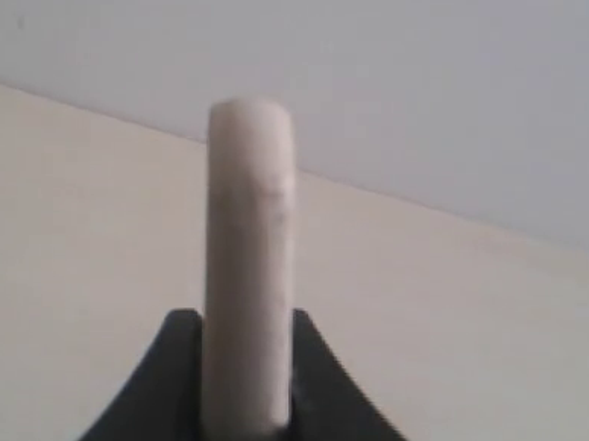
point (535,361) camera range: 464 mm.
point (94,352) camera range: 321 mm.
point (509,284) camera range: 525 mm.
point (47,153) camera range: 417 mm.
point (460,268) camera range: 515 mm.
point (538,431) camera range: 413 mm.
